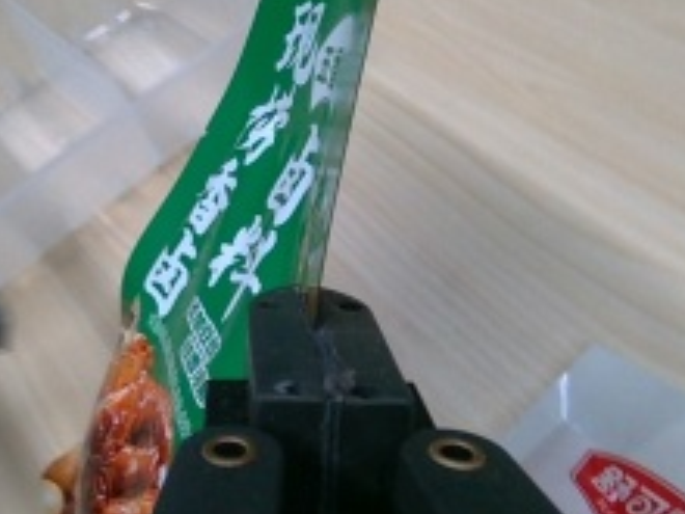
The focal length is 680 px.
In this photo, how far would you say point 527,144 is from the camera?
32.7 cm

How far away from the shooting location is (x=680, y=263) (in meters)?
0.284

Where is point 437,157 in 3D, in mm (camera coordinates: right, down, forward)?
(42, -46, 328)

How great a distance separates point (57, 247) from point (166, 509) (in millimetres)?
295

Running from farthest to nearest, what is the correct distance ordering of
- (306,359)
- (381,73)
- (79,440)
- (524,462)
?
(381,73)
(79,440)
(524,462)
(306,359)

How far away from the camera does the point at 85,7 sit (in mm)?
398

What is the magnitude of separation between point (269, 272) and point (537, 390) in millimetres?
151

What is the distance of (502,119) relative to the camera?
0.337 m

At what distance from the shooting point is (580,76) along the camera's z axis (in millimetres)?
348

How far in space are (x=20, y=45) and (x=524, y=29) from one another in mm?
280

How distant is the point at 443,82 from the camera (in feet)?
1.171

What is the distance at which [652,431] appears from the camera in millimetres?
225

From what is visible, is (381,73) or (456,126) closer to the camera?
(456,126)

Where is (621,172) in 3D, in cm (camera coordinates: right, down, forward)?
(11.7, -3.5, 31.2)

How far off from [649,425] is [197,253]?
153mm

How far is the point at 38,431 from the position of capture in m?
0.268

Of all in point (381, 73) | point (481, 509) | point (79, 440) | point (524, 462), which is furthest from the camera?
point (381, 73)

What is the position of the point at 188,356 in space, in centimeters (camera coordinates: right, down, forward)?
(-3.9, 2.5, 16.6)

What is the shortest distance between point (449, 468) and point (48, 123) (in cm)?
37.0

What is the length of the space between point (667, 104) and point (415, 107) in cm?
11.0

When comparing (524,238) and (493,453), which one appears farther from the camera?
(524,238)

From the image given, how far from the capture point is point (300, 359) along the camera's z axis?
0.086 meters

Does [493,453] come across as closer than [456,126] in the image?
Yes
